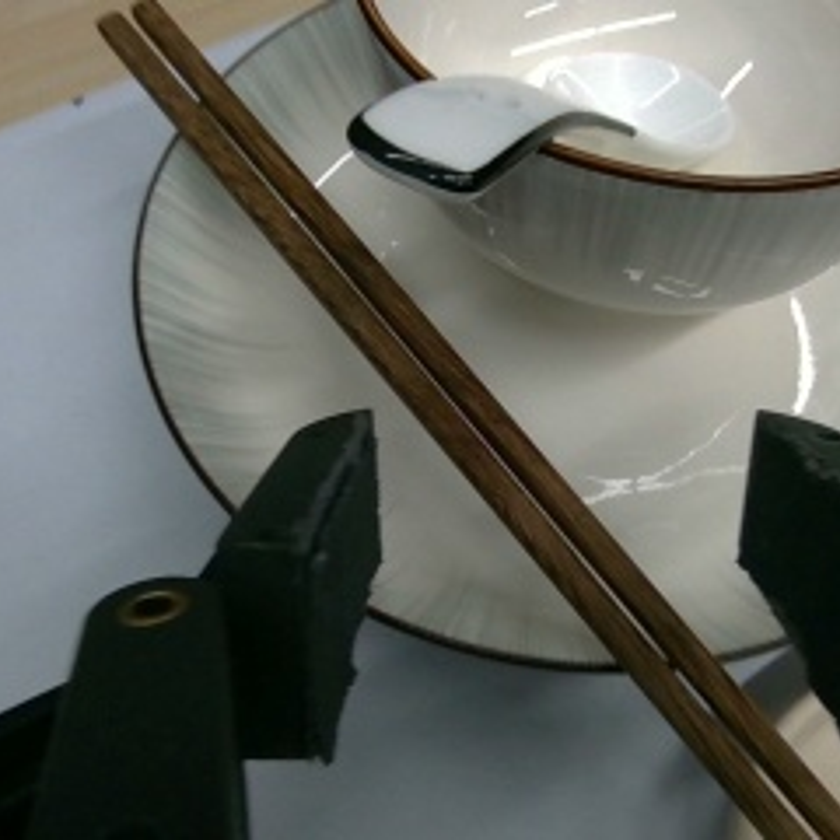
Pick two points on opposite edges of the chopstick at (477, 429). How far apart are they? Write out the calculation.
True size ≈ 1.2 cm
Endpoints: (448, 454), (501, 409)
Size in the image = √((501 - 448)² + (454 - 409)²) = 70 px
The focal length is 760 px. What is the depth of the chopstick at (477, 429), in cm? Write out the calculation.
Distance = focal length · true size / size in the image = 760 · 1.2 / 70 = 13.0 cm
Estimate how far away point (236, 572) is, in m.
0.069
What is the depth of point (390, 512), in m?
0.153
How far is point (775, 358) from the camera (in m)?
0.170
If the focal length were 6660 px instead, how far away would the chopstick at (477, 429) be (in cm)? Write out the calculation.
Distance = focal length · true size / size in the image = 6660 · 1.2 / 70 = 114.2 cm
